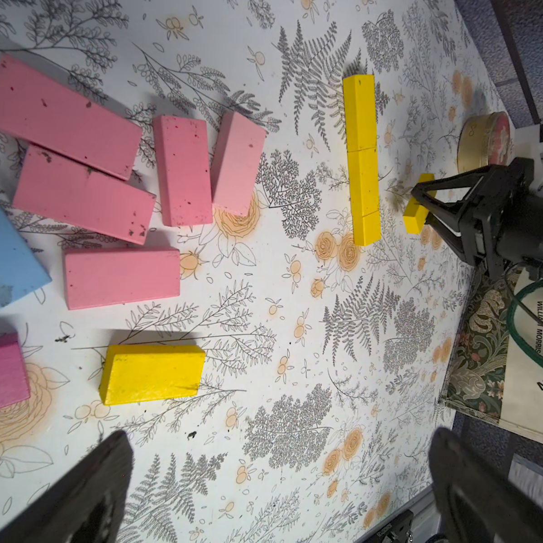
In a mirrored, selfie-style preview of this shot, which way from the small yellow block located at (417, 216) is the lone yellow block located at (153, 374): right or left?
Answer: Right.
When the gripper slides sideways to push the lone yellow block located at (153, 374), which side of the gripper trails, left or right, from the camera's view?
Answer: Right.
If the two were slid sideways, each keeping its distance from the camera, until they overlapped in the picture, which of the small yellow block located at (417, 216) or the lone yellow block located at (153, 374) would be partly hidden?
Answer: The small yellow block.
